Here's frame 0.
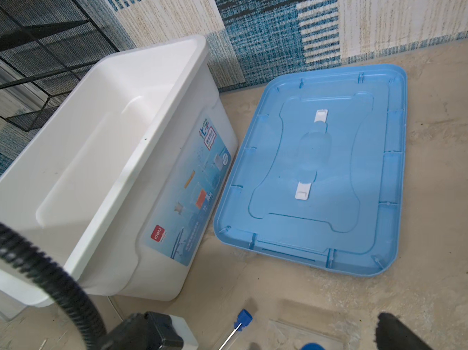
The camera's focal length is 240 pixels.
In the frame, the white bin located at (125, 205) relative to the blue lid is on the left.
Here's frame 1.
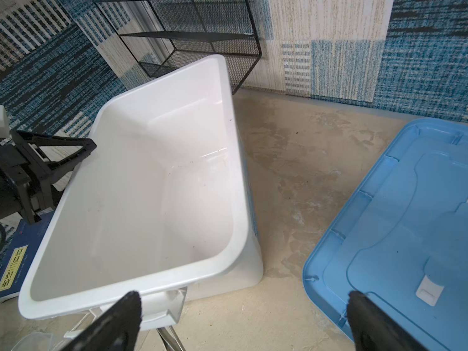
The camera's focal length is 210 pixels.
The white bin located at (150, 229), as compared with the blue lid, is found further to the left in the image.
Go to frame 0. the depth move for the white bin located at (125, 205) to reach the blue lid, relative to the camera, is farther
